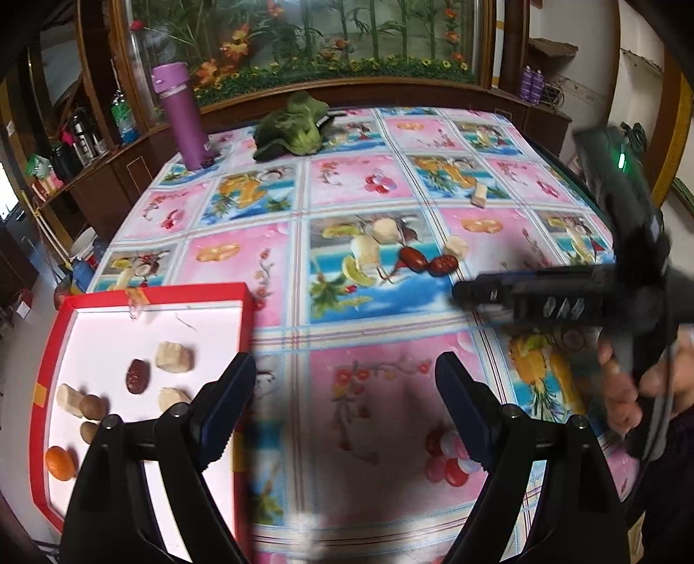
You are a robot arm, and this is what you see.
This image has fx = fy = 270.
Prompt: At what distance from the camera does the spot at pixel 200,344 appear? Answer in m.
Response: 0.187m

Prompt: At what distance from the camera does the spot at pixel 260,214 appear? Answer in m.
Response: 0.289m

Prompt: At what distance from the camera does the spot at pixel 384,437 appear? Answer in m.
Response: 0.145m

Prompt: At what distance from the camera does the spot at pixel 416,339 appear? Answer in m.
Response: 0.186m

